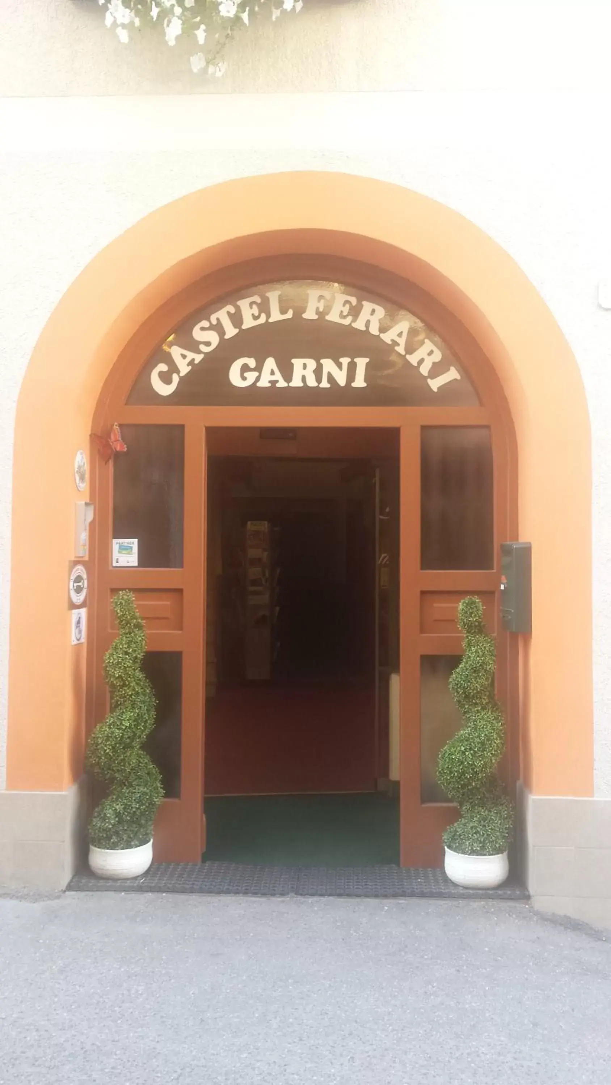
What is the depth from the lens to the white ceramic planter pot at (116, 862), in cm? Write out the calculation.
Edges: (88, 864), (152, 858)
Actual size parallel to the image plane ≈ 31.4 cm
Size in the image = √((152 - 88)² + (864 - 858)²) = 64 px
Focal length ≈ 800 px
Depth = focal length · actual size / size in the image = 800 · 31.4 / 64 = 392.5 cm
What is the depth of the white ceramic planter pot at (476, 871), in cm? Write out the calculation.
Edges: (443, 867), (508, 872)
Actual size parallel to the image plane ≈ 31.4 cm
Size in the image = √((508 - 443)² + (872 - 867)²) = 65 px
Depth = focal length · actual size / size in the image = 800 · 31.4 / 65 = 386.5 cm
